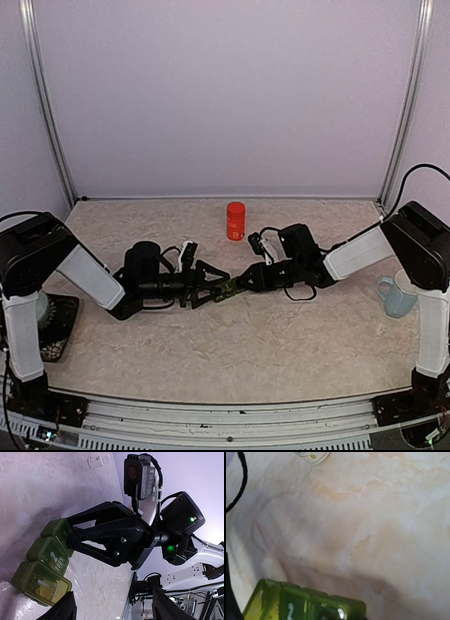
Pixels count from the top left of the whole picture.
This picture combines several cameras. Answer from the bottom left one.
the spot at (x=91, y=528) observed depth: 13 centimeters.
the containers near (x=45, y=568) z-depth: 9 centimeters.
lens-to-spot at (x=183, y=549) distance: 21 centimeters.
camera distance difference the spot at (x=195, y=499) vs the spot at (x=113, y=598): 26 centimeters.
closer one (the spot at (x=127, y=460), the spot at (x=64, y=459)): The spot at (x=127, y=460).
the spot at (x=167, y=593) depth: 74 centimeters.
